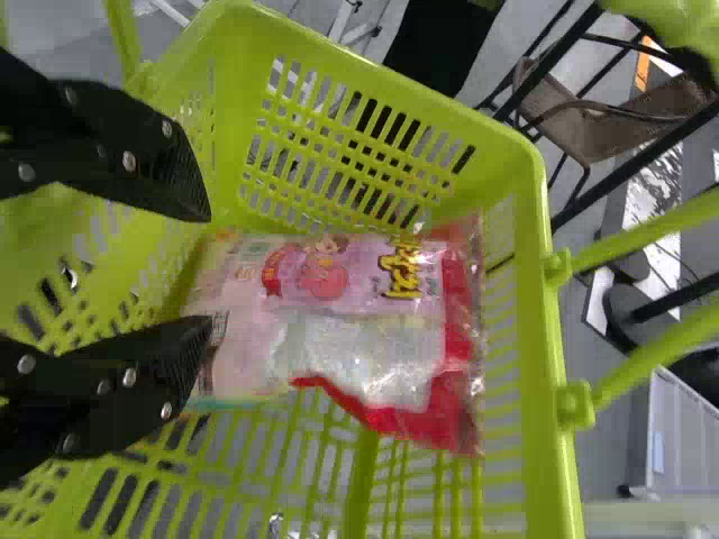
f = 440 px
From where this photo was taken, how far away is point column 695, row 239 in metres?
2.52
Looking at this photo, is point column 549, row 426 or point column 613, row 329 farther from where the picture was taken?
point column 613, row 329
distance camera point column 646, row 318
Give it in metres.
1.85
distance point column 549, row 426 and point column 570, row 368
Give it in metres.
1.61
